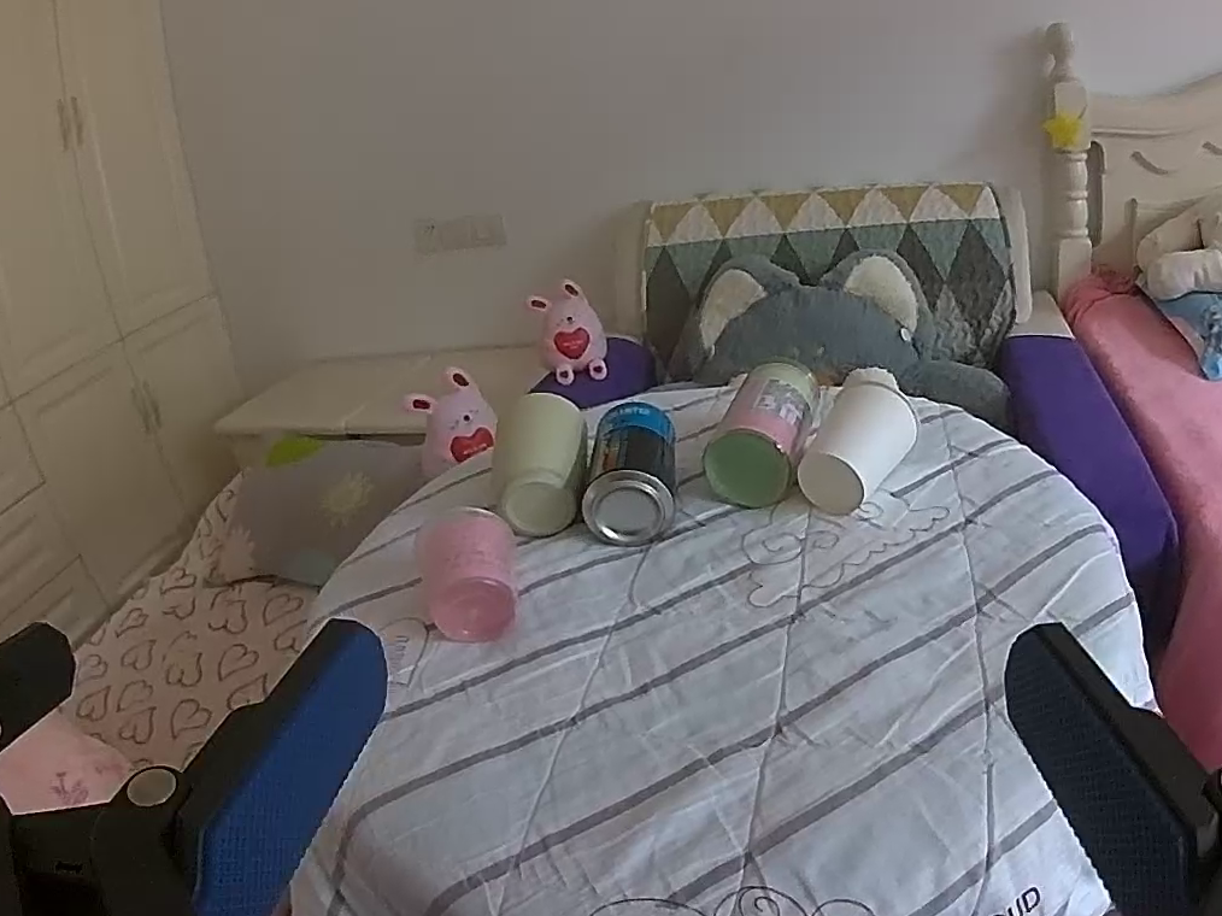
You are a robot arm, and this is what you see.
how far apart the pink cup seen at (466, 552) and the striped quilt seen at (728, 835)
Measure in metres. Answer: Straight line: 0.242 metres.
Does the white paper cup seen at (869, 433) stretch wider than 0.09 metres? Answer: Nope
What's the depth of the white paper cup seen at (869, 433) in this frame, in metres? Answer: The camera is 0.526 metres from the white paper cup seen at (869, 433).
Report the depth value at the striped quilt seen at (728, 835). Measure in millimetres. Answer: I'd estimate 299 millimetres.
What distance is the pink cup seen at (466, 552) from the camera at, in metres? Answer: 0.450 metres or so.
